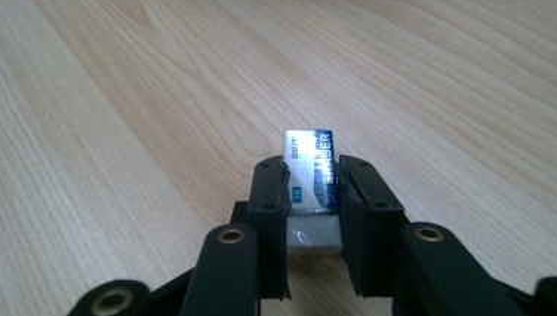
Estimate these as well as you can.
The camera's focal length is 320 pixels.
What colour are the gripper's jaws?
The gripper's jaws are black.
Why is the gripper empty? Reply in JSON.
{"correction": "The gripper isn't empty; it is holding a small block in a printed wrapper."}
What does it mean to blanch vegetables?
Boil briefly, then cool in ice water.
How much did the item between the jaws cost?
Can't tell from the photo.
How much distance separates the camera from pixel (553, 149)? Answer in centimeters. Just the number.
12.2
